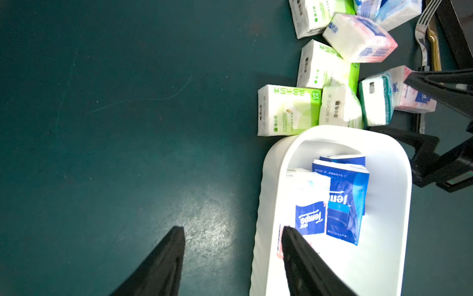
Query: Say whether the arm needs to shift left or right to align with the fork at (422,33).
Result: right
Query: depth from camera for the fork at (422,33)
(Unit: cm)
Result: 26.6
Query: What's the vertical misalignment between the gripper heading and the fork at (422,33), seen in the wrist cam? (Unit: cm) Use signs: + is up.
Result: +11.7
